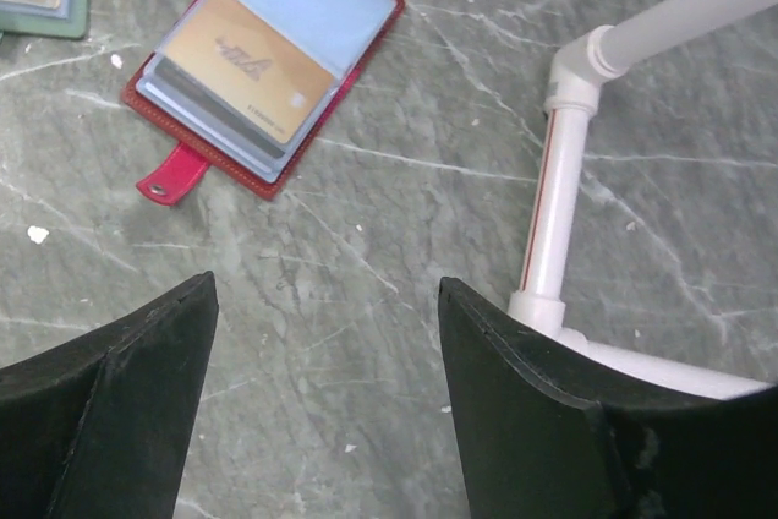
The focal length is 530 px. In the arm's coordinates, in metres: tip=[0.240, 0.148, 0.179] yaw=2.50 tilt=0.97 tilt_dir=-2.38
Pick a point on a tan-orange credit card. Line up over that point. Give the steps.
Tan-orange credit card: pixel (225, 47)
Where the gripper would land: (268, 276)
Gap right in the picture ≈ -0.028 m
Gap up in the picture ≈ 0.131 m
Picture right, in the arm's axes = (cos(yaw), sin(yaw)) = (cos(2.50), sin(2.50)) = (-0.801, 0.598)
Picture up, in the arm's axes = (-sin(yaw), cos(yaw)) = (-0.598, -0.801)
Move = gap right × picture right + gap up × picture up = -0.028 × (-0.801, 0.598) + 0.131 × (-0.598, -0.801) = (-0.056, -0.122) m
Goal = tip + move = (0.240, 0.148) + (-0.056, -0.122) = (0.184, 0.026) m
Distance to move = √((-0.056)² + (-0.122)²) = 0.134 m
Already lined up (within 0.02 m)? 0.134 ≥ 0.02, so no
